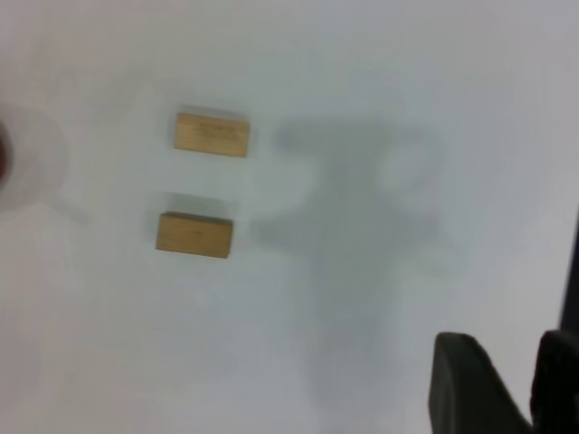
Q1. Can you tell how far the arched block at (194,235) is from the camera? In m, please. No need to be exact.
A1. 0.47 meters.

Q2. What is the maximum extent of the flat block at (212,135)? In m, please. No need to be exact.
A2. 0.06 meters.

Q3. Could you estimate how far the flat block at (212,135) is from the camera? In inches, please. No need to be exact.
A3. 19 inches.

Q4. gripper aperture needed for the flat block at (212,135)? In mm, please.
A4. 31 millimeters.

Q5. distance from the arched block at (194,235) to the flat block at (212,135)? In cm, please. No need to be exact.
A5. 9 centimeters.

